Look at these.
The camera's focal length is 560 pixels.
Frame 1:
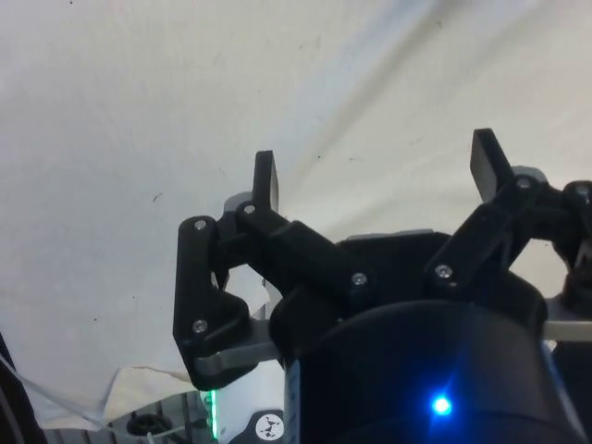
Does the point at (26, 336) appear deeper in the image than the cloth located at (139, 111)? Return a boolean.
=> true
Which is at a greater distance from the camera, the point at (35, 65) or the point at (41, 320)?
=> the point at (41, 320)
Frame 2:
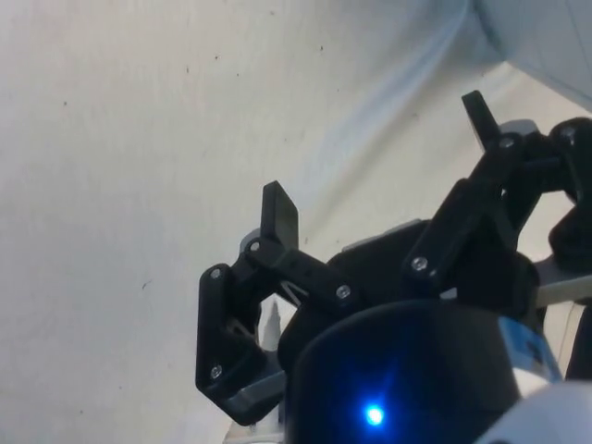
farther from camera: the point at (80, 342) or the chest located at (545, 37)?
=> the point at (80, 342)
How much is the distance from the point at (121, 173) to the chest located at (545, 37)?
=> 15.8 inches
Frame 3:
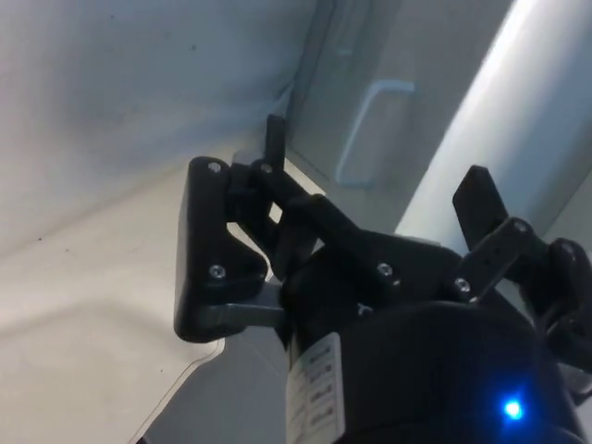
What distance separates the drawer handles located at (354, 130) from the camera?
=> 22.2 inches
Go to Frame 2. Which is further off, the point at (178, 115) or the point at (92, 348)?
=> the point at (92, 348)
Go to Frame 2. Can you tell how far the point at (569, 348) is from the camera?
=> 31.8 inches
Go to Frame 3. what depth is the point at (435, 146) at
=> 19.8 inches
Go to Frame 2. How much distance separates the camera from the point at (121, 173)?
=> 22.3 inches
